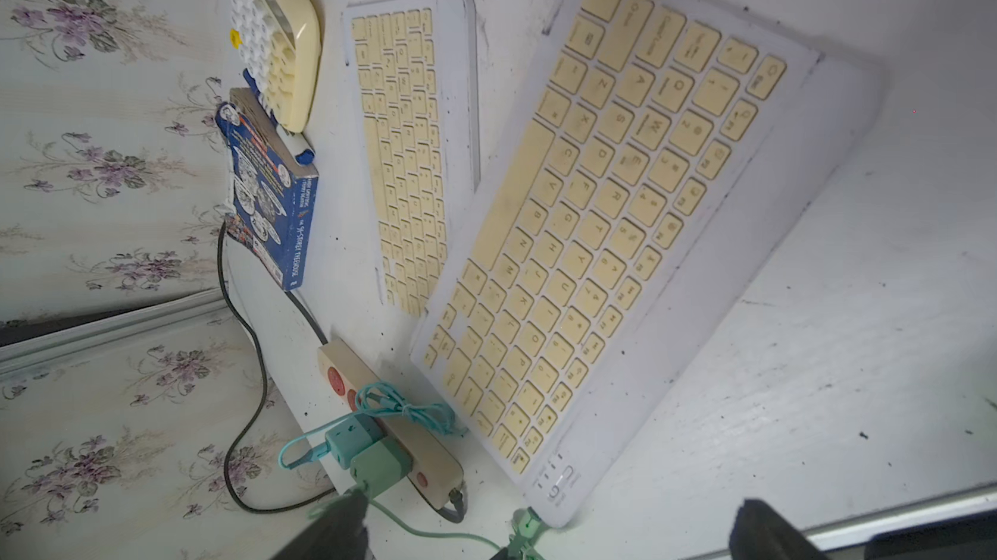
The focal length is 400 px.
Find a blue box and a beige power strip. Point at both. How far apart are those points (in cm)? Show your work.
Blue box: at (274, 183), depth ≈ 45.1 cm
Beige power strip: at (437, 470), depth ≈ 42.3 cm
Offset across the image ≈ 34.8 cm
Depth offset = 45.1 - 42.3 = 2.8 cm
Straight-line distance = √(offset across the image² + depth offset²) = √(34.8² + 2.8²) = 34.9 cm
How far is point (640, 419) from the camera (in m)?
0.27
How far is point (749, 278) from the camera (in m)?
0.20
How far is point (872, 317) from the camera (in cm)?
17.2
